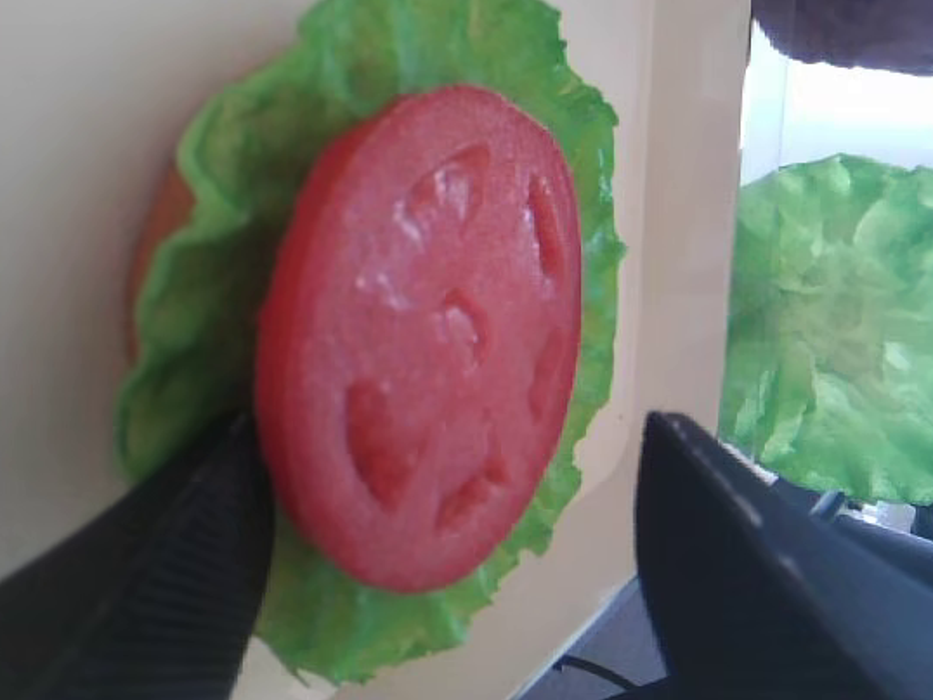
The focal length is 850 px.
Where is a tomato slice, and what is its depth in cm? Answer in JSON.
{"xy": [420, 314], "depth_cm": 11.5}
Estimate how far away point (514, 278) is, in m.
0.130
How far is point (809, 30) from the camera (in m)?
0.246
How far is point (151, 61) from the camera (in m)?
0.124
